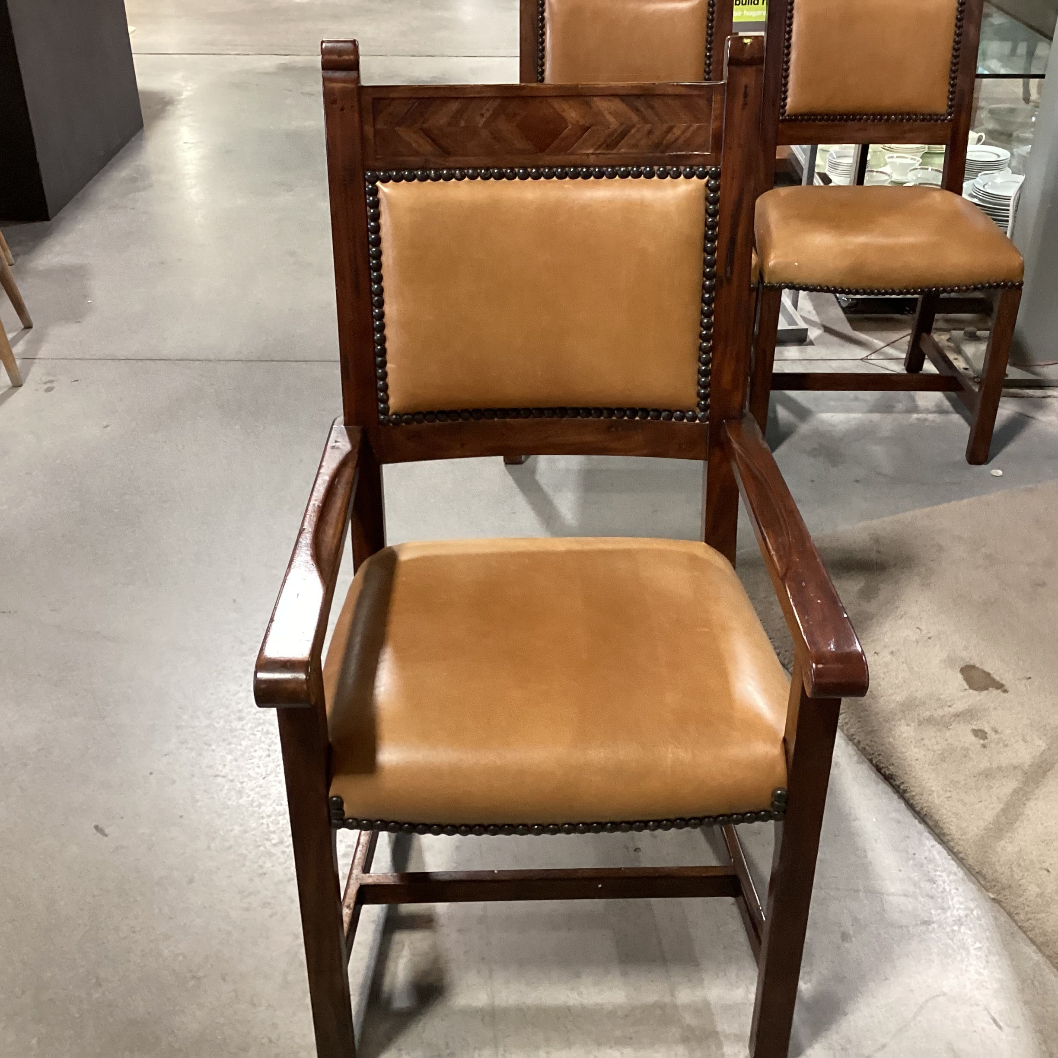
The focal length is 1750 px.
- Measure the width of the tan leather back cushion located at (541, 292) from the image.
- 0.39 m
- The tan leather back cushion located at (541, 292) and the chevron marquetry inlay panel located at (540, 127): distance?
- 0.20 m
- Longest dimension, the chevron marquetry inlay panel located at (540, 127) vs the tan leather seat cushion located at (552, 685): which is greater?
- The tan leather seat cushion
